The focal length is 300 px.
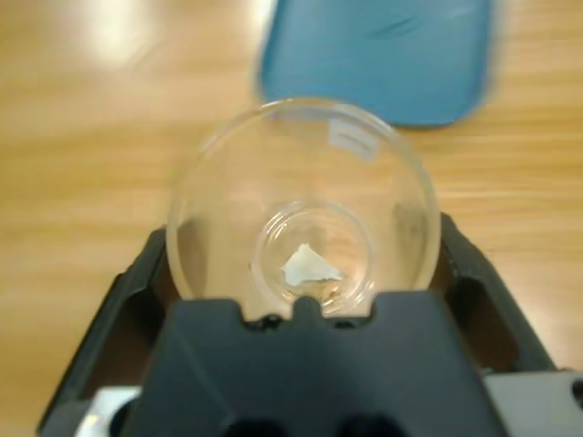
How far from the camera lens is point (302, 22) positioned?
25.0cm

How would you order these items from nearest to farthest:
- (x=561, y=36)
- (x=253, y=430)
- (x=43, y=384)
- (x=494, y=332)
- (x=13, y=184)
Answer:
1. (x=253, y=430)
2. (x=494, y=332)
3. (x=561, y=36)
4. (x=43, y=384)
5. (x=13, y=184)

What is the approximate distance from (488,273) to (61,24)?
0.41 meters

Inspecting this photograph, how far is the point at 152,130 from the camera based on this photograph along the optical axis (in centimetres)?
25.8

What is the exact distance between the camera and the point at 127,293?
0.264ft

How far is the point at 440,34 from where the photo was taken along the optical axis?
226 mm

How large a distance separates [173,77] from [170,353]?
0.884 feet

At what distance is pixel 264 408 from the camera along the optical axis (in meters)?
0.04

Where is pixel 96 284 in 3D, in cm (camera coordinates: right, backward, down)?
(-15.7, -24.2, 5.3)

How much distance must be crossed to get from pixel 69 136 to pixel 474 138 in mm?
333

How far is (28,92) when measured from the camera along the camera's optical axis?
0.966 ft

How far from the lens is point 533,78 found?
20.9 centimetres

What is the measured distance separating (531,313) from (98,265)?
31.7cm

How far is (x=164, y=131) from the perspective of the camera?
0.26 metres

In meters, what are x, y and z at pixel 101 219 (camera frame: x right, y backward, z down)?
(-0.157, -0.252, 0.001)

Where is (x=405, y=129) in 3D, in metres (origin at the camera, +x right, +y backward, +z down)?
(0.084, -0.219, -0.065)

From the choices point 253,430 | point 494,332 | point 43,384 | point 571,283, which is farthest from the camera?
point 43,384

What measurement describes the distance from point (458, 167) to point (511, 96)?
6.4 cm

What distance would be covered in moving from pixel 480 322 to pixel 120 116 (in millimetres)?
298

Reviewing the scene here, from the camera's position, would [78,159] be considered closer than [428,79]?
No

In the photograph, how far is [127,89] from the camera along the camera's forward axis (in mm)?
271

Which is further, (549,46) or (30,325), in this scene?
(30,325)

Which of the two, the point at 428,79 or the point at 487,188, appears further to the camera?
the point at 428,79
